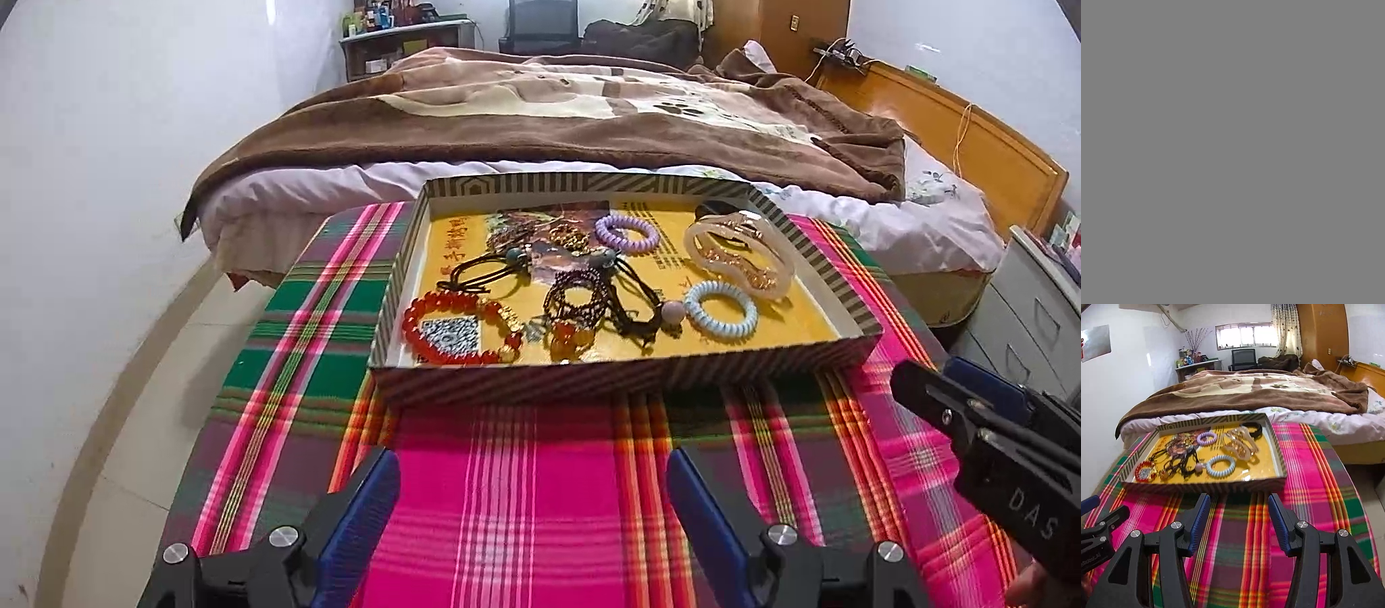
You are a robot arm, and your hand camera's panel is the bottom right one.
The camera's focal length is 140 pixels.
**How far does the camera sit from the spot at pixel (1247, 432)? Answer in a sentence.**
The scene depth at the spot at pixel (1247, 432) is 27.2 centimetres.

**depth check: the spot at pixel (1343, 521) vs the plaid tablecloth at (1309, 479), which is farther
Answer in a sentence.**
Of the spot at pixel (1343, 521) and the plaid tablecloth at (1309, 479), the one sitting further away is the plaid tablecloth at (1309, 479).

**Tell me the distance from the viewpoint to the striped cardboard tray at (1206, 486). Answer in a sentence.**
The striped cardboard tray at (1206, 486) lies at roughly 21.0 centimetres from the camera.

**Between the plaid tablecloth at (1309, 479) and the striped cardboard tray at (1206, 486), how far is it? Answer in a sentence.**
The 3D distance between the striped cardboard tray at (1206, 486) and the plaid tablecloth at (1309, 479) comes to 17.5 centimetres.

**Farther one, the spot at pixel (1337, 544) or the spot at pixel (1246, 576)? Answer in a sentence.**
From the camera's viewpoint, the farther of the spot at pixel (1337, 544) and the spot at pixel (1246, 576) is the spot at pixel (1246, 576).

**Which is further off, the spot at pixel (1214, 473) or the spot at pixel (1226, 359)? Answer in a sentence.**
Depth comparison of the spot at pixel (1214, 473) and the spot at pixel (1226, 359): the farther is the spot at pixel (1226, 359).

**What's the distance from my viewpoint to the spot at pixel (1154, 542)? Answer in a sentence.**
The distance from the camera to the spot at pixel (1154, 542) comes out to 6.2 centimetres.

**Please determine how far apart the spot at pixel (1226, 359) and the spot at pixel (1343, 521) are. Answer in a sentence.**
Taking depth into account, the spot at pixel (1226, 359) and the spot at pixel (1343, 521) are 286.1 centimetres apart.

